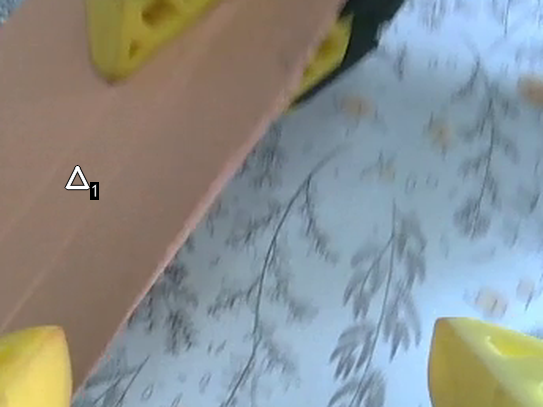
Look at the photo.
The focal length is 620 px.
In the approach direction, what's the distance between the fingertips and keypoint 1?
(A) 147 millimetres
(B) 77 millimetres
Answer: (B) 77 millimetres
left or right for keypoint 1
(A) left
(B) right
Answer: (A) left
